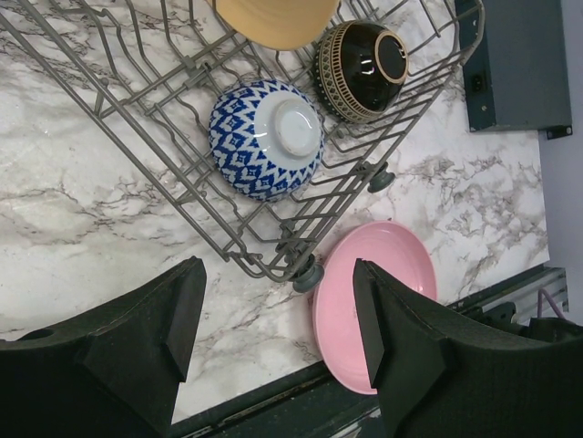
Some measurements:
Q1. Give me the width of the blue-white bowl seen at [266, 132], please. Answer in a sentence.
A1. Measured across, the blue-white bowl seen at [266, 132] comes to 10.0 cm.

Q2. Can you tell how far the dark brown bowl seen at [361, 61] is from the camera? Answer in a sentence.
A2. From the lens, the dark brown bowl seen at [361, 61] is about 35.8 cm away.

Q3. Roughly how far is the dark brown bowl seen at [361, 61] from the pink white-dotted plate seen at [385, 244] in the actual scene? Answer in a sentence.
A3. The dark brown bowl seen at [361, 61] and the pink white-dotted plate seen at [385, 244] sit about 21.9 cm from each other.

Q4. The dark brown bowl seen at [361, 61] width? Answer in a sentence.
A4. The physical width of the dark brown bowl seen at [361, 61] comes out to 9.6 cm.

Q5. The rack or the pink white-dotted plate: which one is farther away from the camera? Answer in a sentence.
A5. As for the rack and the pink white-dotted plate, the farther away is the pink white-dotted plate.

